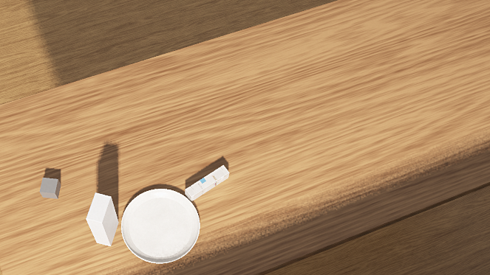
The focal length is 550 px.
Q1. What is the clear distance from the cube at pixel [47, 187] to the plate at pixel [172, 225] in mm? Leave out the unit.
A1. 128

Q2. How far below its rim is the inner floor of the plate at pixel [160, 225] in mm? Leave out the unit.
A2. 10

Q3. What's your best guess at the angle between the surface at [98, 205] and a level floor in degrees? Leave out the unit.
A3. 0

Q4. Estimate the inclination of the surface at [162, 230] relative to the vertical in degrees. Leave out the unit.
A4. 90

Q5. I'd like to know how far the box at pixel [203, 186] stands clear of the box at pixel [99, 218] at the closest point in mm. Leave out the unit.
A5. 134

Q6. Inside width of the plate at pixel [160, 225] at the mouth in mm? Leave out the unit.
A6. 139

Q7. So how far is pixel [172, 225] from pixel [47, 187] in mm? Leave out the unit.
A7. 237

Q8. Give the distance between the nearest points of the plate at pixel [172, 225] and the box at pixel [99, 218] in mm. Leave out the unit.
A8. 7

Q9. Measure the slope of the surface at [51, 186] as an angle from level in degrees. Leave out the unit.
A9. 0

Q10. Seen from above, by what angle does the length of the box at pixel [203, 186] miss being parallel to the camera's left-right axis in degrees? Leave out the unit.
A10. 37

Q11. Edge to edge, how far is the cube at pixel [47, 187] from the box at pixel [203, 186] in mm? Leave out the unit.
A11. 233

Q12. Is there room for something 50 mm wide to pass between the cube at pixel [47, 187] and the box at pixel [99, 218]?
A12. yep

